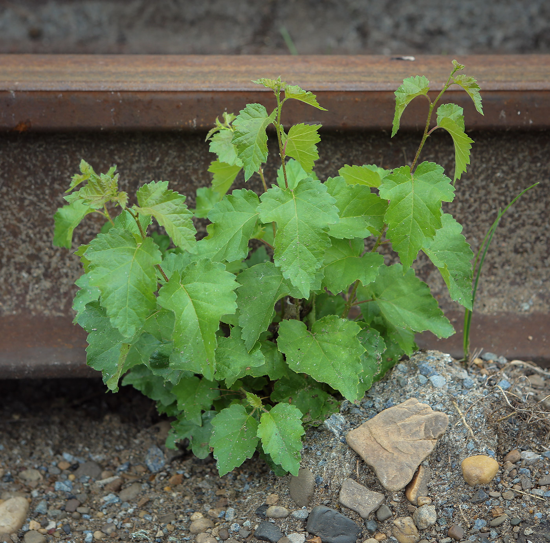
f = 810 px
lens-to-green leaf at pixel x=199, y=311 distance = 39.1cm
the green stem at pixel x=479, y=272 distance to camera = 51.6cm
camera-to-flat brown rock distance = 44.6cm
